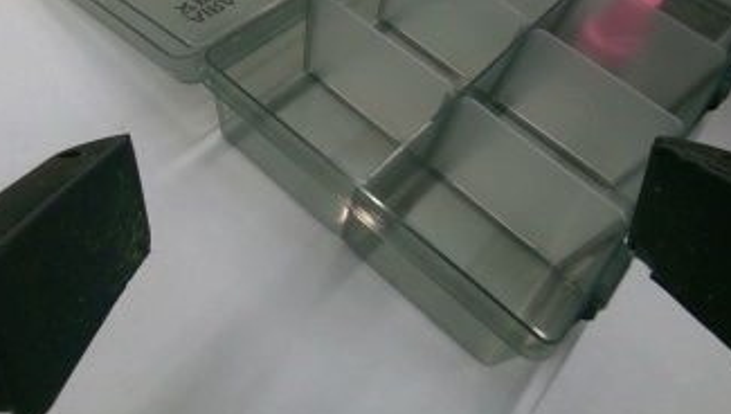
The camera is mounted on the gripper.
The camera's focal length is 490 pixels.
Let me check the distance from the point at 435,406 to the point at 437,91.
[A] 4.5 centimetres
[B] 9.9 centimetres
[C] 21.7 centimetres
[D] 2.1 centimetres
[B] 9.9 centimetres
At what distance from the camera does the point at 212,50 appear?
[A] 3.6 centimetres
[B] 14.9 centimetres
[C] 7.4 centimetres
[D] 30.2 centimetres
[B] 14.9 centimetres
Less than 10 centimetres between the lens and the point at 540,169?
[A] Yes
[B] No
[B] No
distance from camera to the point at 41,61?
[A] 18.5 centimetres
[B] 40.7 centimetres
[A] 18.5 centimetres
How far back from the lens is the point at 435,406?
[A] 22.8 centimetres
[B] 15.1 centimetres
[B] 15.1 centimetres
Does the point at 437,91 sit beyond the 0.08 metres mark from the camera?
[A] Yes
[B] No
[A] Yes
